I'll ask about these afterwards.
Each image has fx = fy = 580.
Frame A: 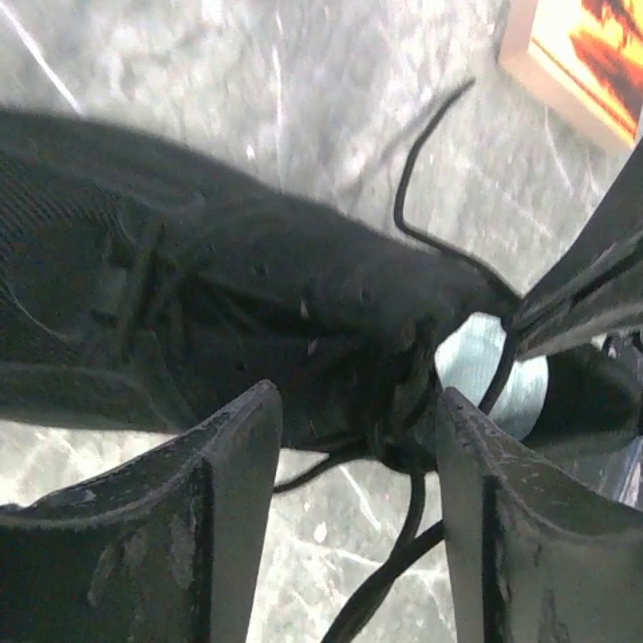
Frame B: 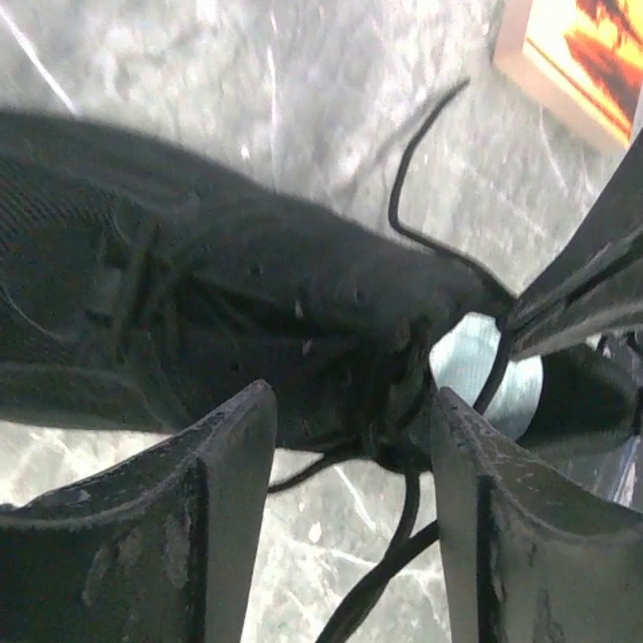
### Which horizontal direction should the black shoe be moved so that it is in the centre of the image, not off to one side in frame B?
right

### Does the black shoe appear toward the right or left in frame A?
left

